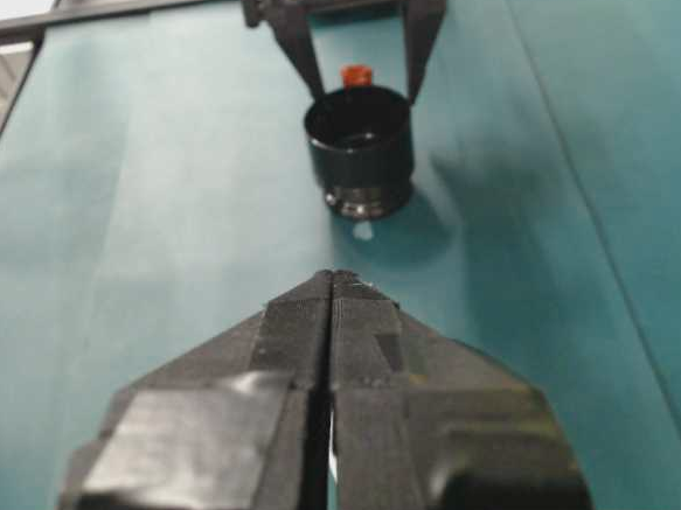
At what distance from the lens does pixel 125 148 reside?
615 millimetres

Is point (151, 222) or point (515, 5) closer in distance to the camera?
point (151, 222)

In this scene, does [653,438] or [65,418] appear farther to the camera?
[65,418]

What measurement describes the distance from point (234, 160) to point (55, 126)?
18.8 centimetres

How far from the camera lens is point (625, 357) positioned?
39.7 cm

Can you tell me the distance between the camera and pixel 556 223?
0.480 meters

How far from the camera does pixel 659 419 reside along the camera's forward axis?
367 mm

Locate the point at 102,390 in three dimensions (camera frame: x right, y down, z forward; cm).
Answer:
(-14.2, 8.1, 43.5)

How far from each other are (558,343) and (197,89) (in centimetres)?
41.0

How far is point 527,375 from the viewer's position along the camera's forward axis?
1.308 ft

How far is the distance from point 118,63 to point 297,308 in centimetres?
68.5

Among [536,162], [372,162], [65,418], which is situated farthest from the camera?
[536,162]

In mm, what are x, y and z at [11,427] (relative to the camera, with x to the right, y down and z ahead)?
(-193, 101, 425)

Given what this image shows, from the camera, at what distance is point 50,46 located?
2.521ft

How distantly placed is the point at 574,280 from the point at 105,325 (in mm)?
297

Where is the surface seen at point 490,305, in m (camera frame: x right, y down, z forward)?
(0.090, 0.030, 0.438)

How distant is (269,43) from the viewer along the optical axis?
27.86 inches

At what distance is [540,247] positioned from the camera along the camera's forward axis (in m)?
0.467

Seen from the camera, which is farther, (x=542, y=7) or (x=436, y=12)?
(x=542, y=7)

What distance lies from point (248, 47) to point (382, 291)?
1.154 feet

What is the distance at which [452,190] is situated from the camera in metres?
0.518

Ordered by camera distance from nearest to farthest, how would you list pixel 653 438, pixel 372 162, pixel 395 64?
pixel 653 438
pixel 372 162
pixel 395 64

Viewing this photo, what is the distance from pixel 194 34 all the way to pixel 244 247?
0.329 m
